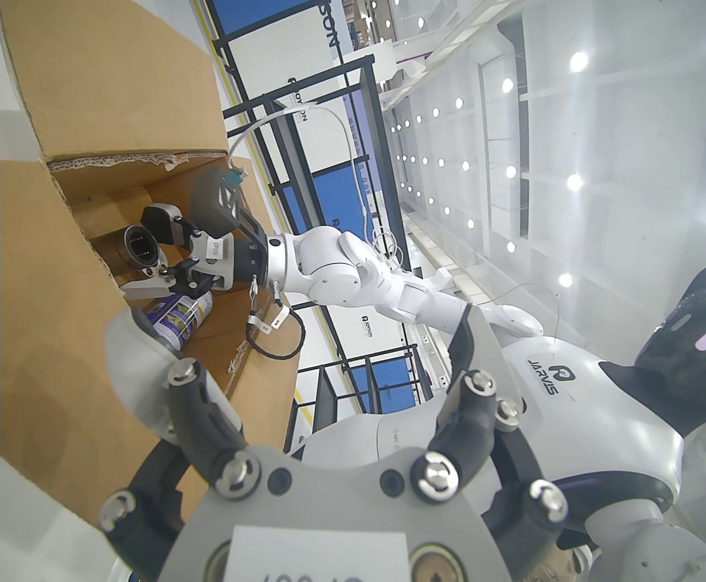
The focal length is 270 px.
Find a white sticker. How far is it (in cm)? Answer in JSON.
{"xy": [263, 554], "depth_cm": 4.5}
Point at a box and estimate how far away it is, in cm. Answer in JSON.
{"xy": [126, 128], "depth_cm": 19.8}
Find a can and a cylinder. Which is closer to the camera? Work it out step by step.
Can: pixel (177, 316), depth ≈ 34.8 cm
Cylinder: pixel (128, 249), depth ≈ 28.2 cm
Compare the depths: 28.2 < 34.8
Closer to the camera: cylinder
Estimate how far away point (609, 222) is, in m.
3.491
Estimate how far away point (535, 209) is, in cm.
445.1
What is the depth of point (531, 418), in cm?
36.9
